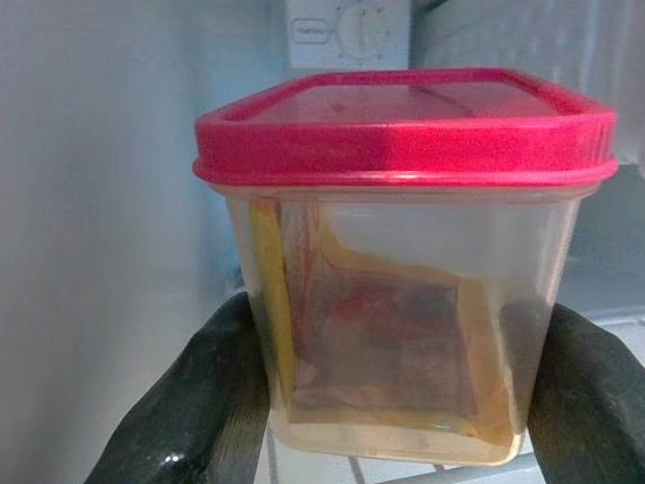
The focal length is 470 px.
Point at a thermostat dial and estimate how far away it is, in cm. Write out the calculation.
Position in the image: (371, 22)
Opposite edges: (337, 30), (388, 30)
Size in pixels = 388 - 337 = 51 px
Real size ≈ 3.8 cm
Distance from the camera = focal length * real size / size in pixels = 470 * 3.8 / 51 = 35.0 cm
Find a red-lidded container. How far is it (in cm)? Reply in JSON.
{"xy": [402, 262], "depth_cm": 7.4}
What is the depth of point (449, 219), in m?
0.067
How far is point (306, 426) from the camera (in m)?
0.096
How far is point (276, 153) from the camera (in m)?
0.060
